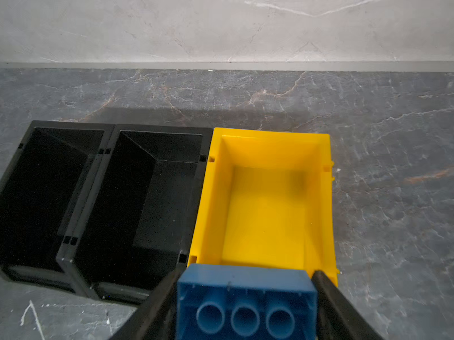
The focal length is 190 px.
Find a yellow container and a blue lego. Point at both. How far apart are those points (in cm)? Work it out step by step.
Yellow container: at (324, 191), depth ≈ 17.0 cm
Blue lego: at (246, 300), depth ≈ 7.0 cm
Difference in the image plane ≈ 7.5 cm
Depth difference = 17.0 − 7.0 = 10.0 cm
Distance = √(difference in the image plane² + depth difference²) = √(7.5² + 10.0²) = 12.5 cm
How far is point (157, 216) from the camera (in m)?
0.256
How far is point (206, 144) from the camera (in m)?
0.198
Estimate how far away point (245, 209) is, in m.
0.244
